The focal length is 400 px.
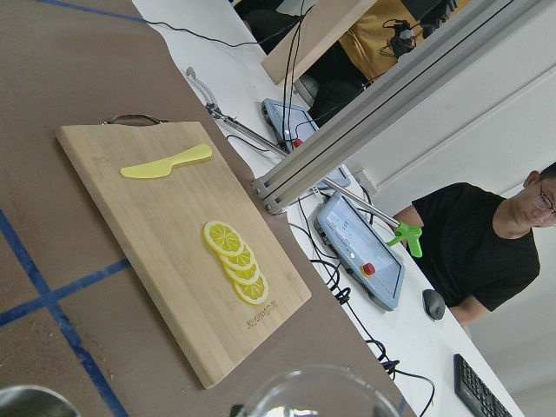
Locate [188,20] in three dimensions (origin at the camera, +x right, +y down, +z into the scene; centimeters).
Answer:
(-24.8, -51.4, 110.4)

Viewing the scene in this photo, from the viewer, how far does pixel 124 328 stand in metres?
0.393

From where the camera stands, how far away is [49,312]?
352 millimetres

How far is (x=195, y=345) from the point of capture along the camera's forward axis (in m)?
0.418

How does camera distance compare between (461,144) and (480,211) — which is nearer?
(480,211)

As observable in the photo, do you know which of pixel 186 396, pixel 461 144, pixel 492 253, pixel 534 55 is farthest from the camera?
pixel 461 144

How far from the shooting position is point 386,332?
94.0cm

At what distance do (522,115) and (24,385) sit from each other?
7.898 feet

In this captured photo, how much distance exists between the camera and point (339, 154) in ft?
1.928

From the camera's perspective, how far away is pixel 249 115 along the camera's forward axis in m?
1.052

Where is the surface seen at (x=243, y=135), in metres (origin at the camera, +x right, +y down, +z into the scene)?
(-0.085, -0.172, 0.968)

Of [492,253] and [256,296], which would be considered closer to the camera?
[256,296]

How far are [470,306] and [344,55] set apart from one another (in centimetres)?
107.7

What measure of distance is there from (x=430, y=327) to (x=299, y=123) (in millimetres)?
687

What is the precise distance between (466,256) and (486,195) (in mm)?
239

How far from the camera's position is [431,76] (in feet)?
1.663

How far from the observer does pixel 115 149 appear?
487mm

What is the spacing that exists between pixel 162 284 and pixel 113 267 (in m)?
0.054

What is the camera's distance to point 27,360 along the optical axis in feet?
1.053

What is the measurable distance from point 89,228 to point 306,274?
347mm

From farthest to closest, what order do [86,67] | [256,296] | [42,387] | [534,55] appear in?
1. [534,55]
2. [86,67]
3. [256,296]
4. [42,387]

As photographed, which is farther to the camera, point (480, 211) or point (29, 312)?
point (480, 211)

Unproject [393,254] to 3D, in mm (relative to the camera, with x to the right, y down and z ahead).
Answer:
(325, 136, 1138)
